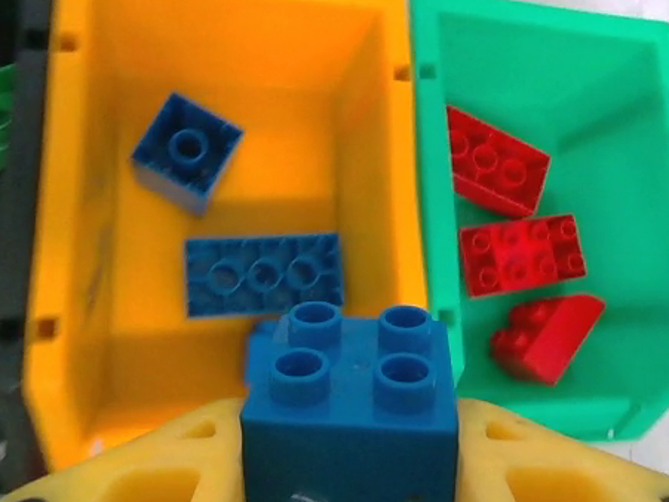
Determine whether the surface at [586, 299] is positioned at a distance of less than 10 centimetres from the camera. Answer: nope
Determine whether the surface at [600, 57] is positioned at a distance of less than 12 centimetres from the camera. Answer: nope
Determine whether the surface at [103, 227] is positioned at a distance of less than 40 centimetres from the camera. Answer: yep
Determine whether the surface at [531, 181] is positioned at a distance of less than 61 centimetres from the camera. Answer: yep
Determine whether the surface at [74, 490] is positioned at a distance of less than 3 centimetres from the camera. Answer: nope
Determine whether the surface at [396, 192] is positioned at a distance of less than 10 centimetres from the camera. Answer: nope
